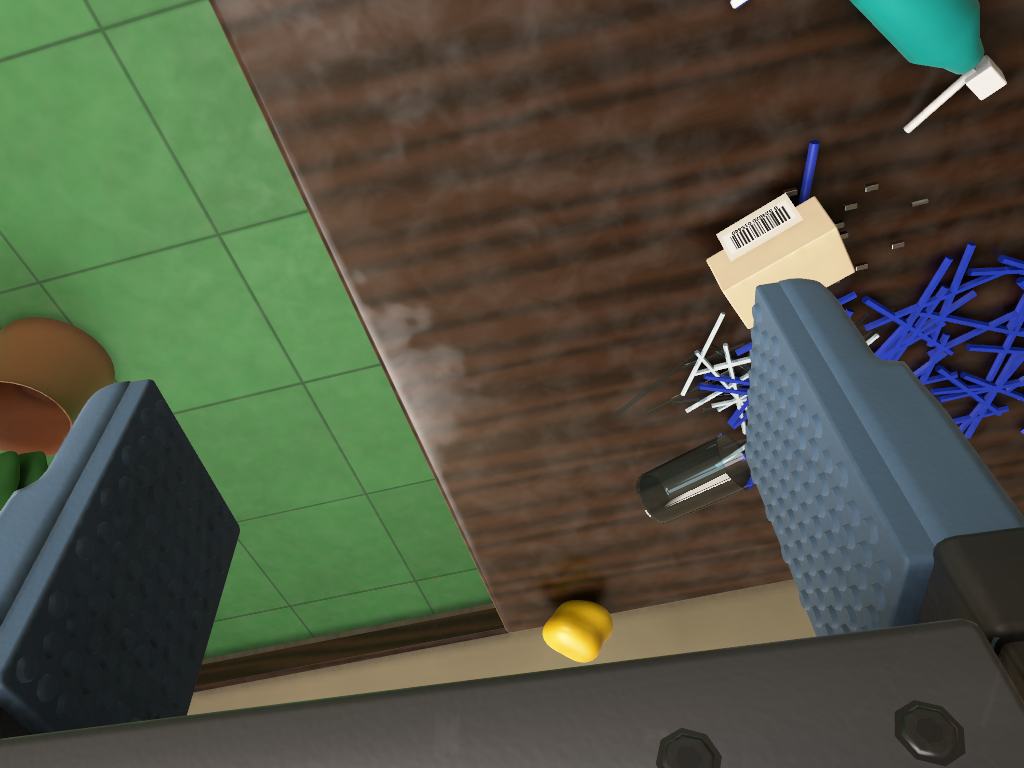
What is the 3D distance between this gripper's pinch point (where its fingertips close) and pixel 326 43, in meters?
0.65

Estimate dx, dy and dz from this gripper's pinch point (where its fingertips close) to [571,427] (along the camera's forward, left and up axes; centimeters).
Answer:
(86.6, -8.5, -5.0)

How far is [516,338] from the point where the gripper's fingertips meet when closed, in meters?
0.77

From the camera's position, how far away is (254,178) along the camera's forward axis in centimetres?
153.3

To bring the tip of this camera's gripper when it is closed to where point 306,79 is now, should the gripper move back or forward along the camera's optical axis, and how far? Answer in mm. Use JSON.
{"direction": "forward", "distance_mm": 570}

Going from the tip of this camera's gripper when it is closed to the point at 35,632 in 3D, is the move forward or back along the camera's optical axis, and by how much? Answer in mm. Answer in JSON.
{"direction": "back", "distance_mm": 43}

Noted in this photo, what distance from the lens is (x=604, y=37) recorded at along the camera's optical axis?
2.266 ft

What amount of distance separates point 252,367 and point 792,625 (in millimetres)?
1632

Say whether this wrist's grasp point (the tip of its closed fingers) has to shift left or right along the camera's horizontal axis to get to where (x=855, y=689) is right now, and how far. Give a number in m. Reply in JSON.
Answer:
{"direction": "right", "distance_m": 0.034}

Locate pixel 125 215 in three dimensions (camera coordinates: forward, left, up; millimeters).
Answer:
(1570, 790, 344)

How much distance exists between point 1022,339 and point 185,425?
177.0 centimetres

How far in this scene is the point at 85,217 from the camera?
5.146 ft

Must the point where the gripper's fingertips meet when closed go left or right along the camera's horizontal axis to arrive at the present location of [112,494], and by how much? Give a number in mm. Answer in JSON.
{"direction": "left", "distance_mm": 48}

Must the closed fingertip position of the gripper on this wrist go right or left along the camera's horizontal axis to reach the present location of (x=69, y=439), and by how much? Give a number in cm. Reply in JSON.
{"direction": "left", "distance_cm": 5.7}

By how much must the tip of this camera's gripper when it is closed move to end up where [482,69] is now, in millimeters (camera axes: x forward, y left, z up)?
(572, 20, 294)

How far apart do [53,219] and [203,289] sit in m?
0.31

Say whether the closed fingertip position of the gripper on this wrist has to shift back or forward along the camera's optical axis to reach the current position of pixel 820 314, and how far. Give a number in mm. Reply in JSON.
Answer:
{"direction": "back", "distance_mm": 24}

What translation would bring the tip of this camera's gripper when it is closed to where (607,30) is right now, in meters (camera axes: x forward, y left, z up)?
(0.556, -0.093, 0.322)

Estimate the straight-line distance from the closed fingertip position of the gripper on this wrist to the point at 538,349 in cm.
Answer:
78.4

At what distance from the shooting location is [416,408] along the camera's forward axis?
37.89 inches
